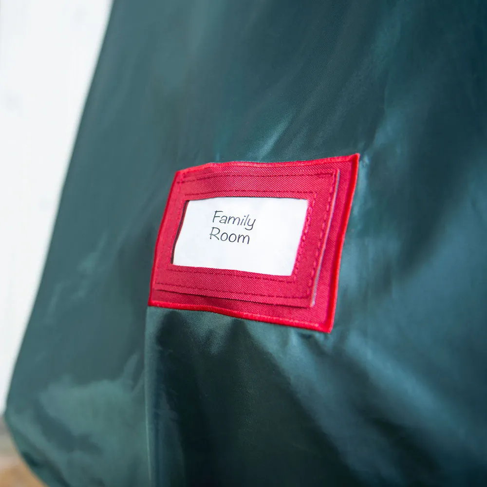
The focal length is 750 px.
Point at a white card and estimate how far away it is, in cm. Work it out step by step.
Pixel: (242, 234)
Edges: (177, 238), (302, 230)
Apparent size = sqrt((302 - 177)^2 + (238 - 230)^2) = 125 px
Real size ≈ 7.6 cm
Depth = focal length * real size / apparent size = 750 * 7.6 / 125 = 45.6 cm
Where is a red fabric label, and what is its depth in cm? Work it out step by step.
Pixel: (255, 287)
Edges: (150, 290), (350, 205)
Apparent size = sqrt((350 - 150)^2 + (290 - 205)^2) = 217 px
Real size ≈ 13.0 cm
Depth = focal length * real size / apparent size = 750 * 13.0 / 217 = 44.9 cm
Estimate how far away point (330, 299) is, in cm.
42.2
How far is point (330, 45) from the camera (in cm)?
46.9
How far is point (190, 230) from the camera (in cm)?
48.9
